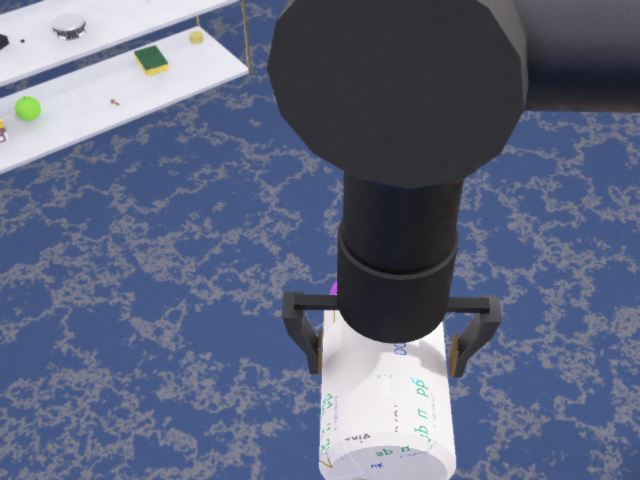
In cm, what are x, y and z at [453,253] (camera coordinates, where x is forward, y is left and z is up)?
(44.3, -7.5, -0.8)

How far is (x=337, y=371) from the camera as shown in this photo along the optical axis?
1.737 feet

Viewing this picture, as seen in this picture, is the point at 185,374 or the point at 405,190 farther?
the point at 185,374

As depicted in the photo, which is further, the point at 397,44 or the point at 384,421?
the point at 384,421

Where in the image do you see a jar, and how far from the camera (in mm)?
[384, 406], 493 mm

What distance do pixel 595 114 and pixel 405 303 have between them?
6.445ft

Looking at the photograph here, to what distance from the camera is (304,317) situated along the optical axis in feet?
1.686

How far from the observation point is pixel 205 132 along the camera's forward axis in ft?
7.204

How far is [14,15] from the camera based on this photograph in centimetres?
215.0

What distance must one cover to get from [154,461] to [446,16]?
136.5 centimetres

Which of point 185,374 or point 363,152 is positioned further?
point 185,374

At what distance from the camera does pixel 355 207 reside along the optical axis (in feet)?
1.357

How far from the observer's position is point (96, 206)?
1995 millimetres

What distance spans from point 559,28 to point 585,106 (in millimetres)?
42

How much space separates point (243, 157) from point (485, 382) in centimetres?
89.9

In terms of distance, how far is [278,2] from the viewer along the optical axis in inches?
105.45

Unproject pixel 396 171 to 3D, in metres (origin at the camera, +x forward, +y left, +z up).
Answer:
(0.346, -0.033, 0.030)

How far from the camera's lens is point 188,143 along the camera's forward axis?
7.098ft
